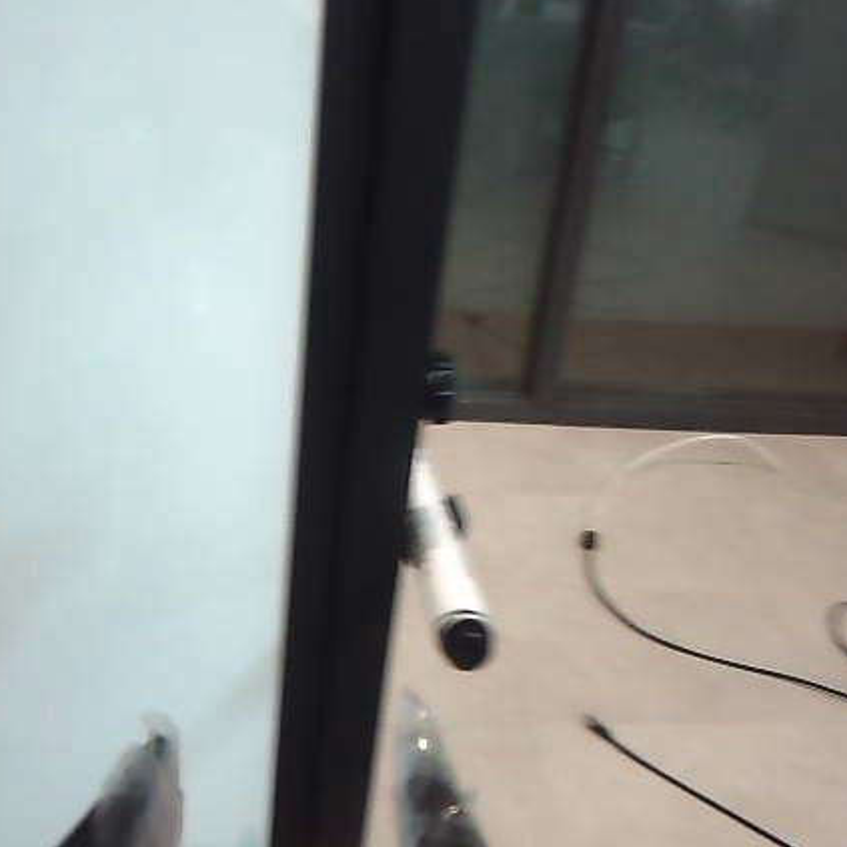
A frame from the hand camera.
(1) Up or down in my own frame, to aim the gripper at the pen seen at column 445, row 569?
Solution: down
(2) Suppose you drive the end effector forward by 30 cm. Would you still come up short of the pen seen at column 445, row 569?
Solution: No
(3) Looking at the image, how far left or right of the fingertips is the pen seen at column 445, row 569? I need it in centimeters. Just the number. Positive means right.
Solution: 2.7
